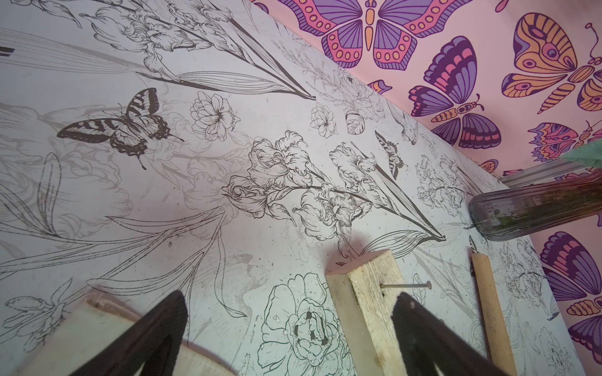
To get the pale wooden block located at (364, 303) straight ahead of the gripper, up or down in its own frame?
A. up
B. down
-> B
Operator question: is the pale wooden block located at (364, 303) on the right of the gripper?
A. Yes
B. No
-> A
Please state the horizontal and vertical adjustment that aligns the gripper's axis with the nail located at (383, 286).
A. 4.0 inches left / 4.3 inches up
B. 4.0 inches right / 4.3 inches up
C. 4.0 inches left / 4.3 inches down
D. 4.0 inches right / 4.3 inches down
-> D
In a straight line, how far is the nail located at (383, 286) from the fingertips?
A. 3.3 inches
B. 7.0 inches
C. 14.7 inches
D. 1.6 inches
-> B
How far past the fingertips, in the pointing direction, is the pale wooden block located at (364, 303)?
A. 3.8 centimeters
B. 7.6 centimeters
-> B
